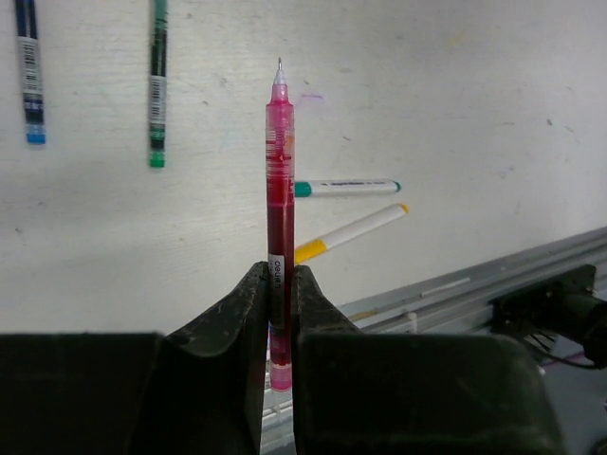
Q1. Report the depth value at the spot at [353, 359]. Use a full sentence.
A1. The estimated depth of the spot at [353, 359] from the camera is 3.3 cm.

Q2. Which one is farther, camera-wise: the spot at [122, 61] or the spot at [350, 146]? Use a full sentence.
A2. In terms of distance to the camera, between the spot at [122, 61] and the spot at [350, 146] the larger belongs to the spot at [350, 146].

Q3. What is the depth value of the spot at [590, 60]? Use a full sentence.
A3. The spot at [590, 60] appears at a camera distance of 42.3 cm.

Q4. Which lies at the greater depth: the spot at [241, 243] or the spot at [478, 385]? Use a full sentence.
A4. Between the spot at [241, 243] and the spot at [478, 385], the object deeper in the scene is the spot at [241, 243].

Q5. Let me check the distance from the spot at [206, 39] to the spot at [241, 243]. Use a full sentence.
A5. The distance separating the spot at [206, 39] and the spot at [241, 243] is roughly 14.8 cm.

